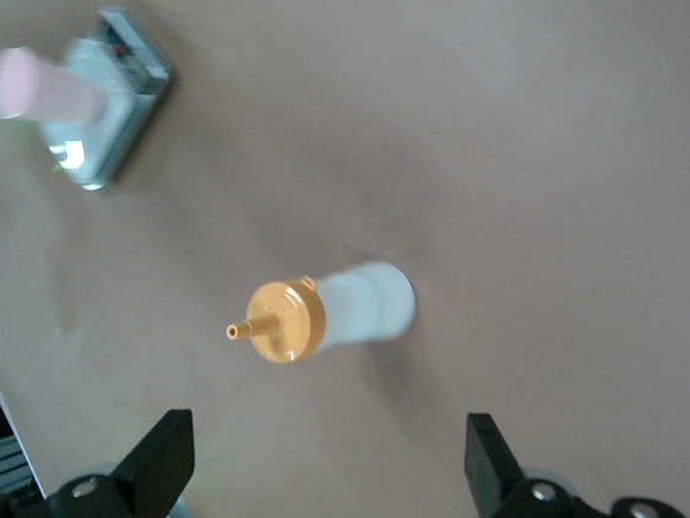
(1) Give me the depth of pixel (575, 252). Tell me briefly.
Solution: Maybe 13.9 in.
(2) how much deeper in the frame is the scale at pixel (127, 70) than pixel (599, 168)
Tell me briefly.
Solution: 9.6 in farther.
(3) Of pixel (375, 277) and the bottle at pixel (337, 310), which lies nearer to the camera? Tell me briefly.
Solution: Closer: the bottle at pixel (337, 310)
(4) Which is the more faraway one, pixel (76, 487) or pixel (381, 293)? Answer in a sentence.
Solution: My answer is pixel (381, 293).
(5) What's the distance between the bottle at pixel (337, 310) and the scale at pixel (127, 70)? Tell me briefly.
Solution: Estimated: 18.3 in.
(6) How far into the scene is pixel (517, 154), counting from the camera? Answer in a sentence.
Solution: The camera is 14.7 in from pixel (517, 154).
